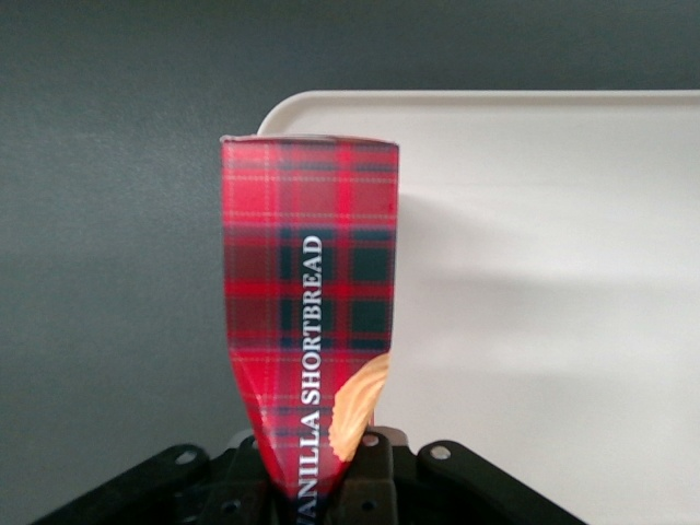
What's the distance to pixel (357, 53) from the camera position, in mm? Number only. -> 237
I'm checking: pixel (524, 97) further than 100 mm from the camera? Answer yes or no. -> yes
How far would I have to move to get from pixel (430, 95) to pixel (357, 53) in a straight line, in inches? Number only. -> 1.9
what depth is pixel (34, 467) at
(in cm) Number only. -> 25.1
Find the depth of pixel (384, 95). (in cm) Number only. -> 23.3
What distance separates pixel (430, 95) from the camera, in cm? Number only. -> 23.4
